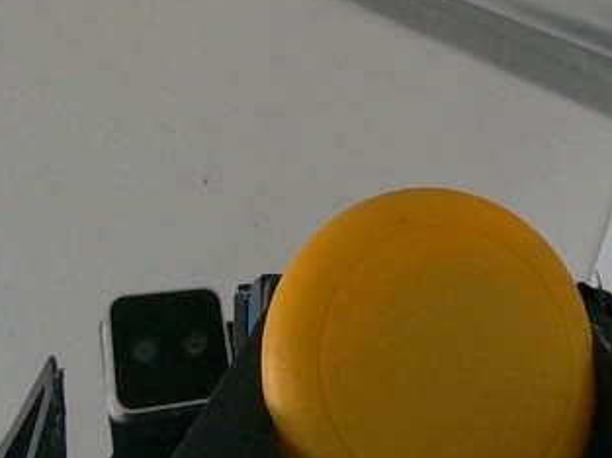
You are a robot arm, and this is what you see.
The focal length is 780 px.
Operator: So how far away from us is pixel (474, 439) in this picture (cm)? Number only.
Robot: 8.1
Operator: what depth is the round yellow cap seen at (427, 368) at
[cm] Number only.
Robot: 8.2
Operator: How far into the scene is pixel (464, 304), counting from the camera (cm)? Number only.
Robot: 8.4
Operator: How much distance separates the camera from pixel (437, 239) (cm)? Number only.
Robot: 8.6
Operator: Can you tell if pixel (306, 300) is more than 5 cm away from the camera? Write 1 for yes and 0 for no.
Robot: 1
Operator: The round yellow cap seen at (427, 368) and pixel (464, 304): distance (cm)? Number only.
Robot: 0.8
